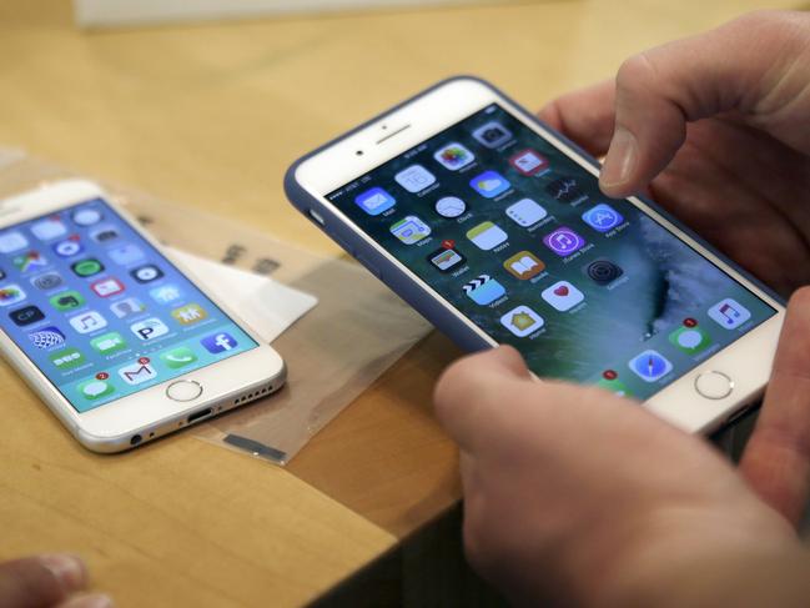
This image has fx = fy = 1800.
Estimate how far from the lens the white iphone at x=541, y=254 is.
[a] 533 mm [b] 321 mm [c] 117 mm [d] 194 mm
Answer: [a] 533 mm
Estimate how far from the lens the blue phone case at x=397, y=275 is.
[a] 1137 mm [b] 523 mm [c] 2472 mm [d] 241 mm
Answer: [b] 523 mm
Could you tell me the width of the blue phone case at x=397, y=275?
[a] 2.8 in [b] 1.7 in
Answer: [a] 2.8 in
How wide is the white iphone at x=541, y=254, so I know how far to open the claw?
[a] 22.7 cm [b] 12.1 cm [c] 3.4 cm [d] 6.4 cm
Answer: [d] 6.4 cm
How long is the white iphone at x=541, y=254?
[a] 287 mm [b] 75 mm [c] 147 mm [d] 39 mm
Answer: [c] 147 mm
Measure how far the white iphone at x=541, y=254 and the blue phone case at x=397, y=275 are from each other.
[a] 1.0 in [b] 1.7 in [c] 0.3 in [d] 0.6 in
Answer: [b] 1.7 in
